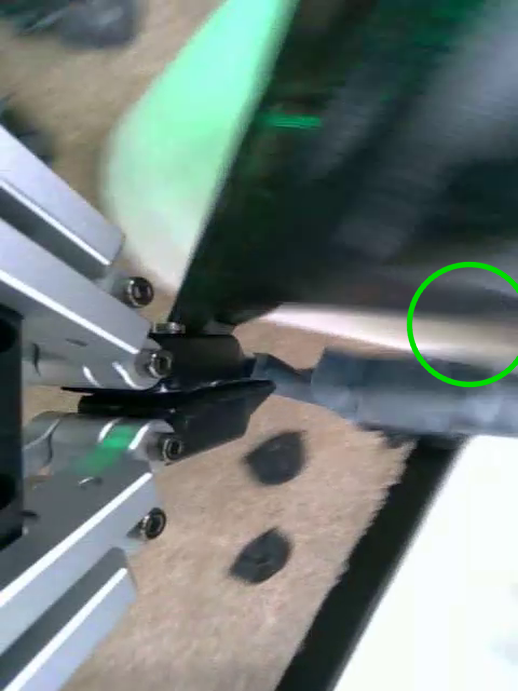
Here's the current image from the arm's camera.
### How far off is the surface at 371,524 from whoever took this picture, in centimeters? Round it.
48 cm

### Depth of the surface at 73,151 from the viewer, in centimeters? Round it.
27 cm

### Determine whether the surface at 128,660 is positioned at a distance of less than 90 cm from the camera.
yep

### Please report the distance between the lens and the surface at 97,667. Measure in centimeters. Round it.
34 cm

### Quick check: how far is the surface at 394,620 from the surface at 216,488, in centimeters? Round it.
25 cm

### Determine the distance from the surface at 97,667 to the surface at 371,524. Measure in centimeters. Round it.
28 cm

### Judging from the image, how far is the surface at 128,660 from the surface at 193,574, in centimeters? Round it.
9 cm

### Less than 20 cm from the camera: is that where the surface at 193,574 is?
nope

